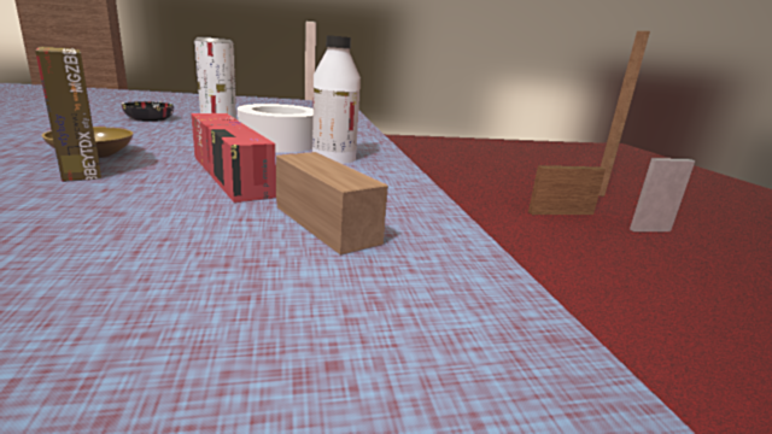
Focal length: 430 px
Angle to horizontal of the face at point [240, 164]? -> approximately 90°
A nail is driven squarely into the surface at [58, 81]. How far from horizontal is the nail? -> approximately 0°
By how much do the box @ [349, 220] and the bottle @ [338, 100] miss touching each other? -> approximately 14.7 cm
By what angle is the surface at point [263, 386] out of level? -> approximately 0°
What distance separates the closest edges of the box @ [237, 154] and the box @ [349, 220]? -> approximately 2.4 cm
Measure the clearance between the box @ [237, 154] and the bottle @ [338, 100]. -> approximately 9.6 cm
